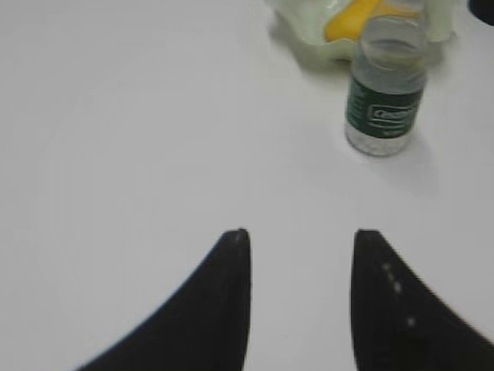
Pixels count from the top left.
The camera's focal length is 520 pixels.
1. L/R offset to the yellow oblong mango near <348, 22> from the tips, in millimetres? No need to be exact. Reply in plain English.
Seen from the wrist camera, the yellow oblong mango near <348, 22> is offset from the fingertips by 56 mm to the right.
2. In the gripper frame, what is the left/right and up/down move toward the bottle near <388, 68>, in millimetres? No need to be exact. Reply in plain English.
The sideways and vertical offset from the gripper's axis to the bottle near <388, 68> is 72 mm to the right and 29 mm down.
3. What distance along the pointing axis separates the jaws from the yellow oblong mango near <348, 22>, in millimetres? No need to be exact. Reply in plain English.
The forward distance from the fingertips along the tool axis to the yellow oblong mango near <348, 22> is 436 mm.
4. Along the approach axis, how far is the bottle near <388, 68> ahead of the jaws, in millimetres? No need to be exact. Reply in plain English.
Along the gripper's pointing direction, the bottle near <388, 68> lies ahead of the fingertips by 287 mm.
